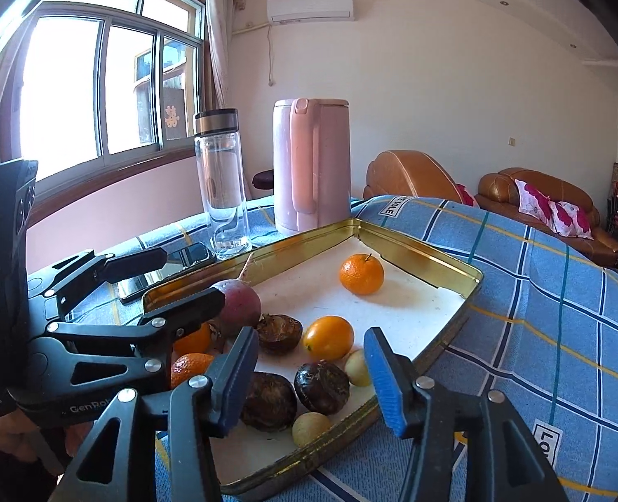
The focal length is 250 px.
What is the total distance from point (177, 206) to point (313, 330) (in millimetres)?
1586

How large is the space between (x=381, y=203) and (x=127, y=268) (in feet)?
1.35

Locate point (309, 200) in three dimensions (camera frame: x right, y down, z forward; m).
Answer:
(0.001, -0.067, 0.337)

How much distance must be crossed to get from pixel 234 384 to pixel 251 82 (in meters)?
2.67

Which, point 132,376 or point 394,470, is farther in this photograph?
point 394,470

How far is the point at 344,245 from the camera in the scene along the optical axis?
34.0 centimetres

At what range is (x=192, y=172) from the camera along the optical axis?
1.56 m

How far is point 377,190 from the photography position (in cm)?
171.2

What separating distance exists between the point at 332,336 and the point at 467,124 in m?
2.70

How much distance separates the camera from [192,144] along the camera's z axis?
5.531ft

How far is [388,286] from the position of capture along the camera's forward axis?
0.901 ft

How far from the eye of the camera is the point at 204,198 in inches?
13.16

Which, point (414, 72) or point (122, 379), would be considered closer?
point (122, 379)

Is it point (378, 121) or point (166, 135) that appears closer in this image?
point (166, 135)

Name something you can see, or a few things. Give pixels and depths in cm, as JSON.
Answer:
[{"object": "smooth orange", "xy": [327, 338], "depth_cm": 17.5}]

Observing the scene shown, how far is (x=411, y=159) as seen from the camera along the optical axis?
1.25 metres

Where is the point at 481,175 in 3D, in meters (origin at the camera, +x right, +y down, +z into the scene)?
(1.792, -0.823, 2.117)

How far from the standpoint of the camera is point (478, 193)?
219.2 cm
